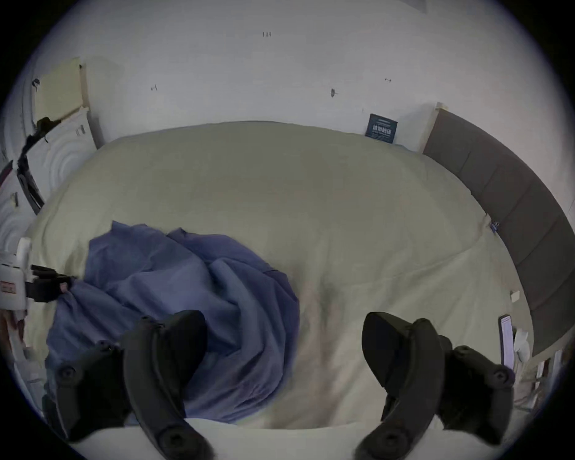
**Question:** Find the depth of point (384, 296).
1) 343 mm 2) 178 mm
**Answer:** 2

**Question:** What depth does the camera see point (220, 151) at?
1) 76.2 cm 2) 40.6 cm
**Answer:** 2

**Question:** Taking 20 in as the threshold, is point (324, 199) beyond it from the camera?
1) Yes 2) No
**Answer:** 2

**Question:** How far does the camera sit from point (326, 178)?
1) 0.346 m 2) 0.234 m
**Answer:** 1

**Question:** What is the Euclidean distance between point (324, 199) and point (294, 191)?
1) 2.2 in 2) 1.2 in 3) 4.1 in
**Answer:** 1

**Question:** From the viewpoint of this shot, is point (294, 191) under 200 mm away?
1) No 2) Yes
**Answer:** 1

